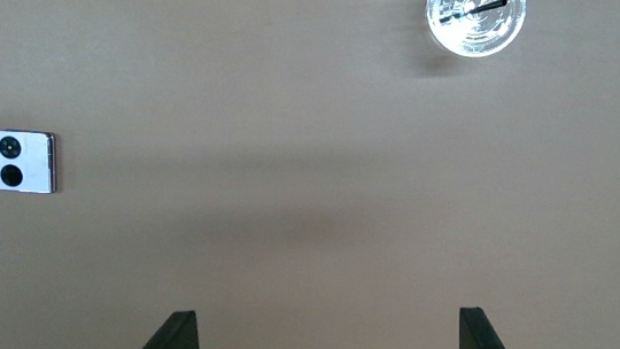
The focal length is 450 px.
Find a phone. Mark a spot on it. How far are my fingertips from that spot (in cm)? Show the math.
Where the fingertips would meet: at (329, 316), depth ≈ 16.4 cm
Phone: at (25, 153), depth ≈ 60.8 cm
Ahead = object depth − fingertip depth = 60.8 − 16.4 = 44.4 cm
Right of the fingertips ≈ -44.9 cm
Down from the fingertips ≈ -6.2 cm
Distance = √(ahead² + right² + down²) = √(44.4² + (-44.9)² + (-6.2)²) = 63.4 cm
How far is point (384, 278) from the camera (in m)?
0.63
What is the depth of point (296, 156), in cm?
61.0
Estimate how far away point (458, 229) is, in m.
0.61
